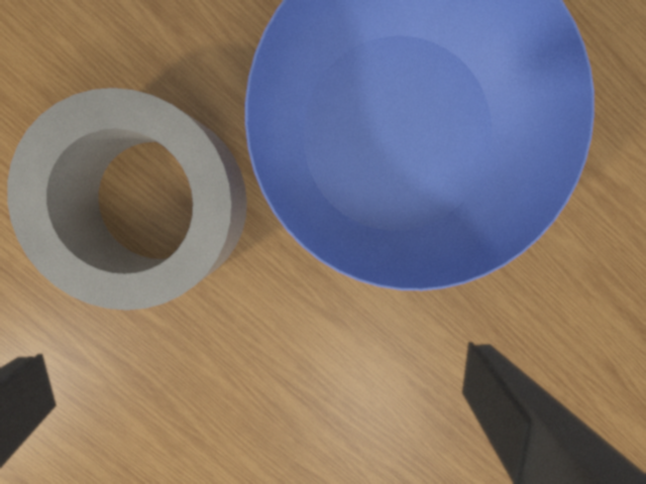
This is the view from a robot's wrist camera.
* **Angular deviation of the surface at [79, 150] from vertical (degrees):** 0°
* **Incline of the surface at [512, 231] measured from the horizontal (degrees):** 76°
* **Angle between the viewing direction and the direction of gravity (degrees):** 7°
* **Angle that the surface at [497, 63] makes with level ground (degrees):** 46°
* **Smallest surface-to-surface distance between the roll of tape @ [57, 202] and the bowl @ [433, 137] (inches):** 0.7 inches
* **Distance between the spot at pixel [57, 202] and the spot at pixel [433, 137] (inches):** 8.7 inches
